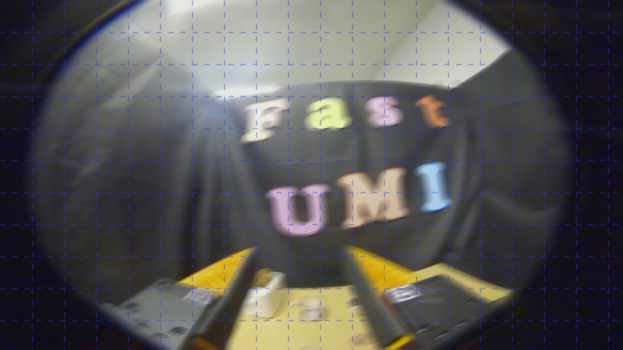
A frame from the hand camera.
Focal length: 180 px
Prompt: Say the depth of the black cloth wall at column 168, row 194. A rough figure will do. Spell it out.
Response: Twenty-two inches

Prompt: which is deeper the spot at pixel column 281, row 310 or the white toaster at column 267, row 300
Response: The spot at pixel column 281, row 310

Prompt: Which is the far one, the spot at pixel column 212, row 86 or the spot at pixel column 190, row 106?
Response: The spot at pixel column 212, row 86

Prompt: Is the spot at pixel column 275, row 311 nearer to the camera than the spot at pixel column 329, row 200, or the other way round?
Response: The spot at pixel column 275, row 311

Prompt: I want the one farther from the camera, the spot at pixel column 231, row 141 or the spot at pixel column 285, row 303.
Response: The spot at pixel column 231, row 141

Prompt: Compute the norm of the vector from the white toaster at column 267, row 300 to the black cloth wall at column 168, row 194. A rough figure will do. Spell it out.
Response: Twenty-four inches

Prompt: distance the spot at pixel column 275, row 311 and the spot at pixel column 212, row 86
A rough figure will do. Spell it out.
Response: One hundred three inches

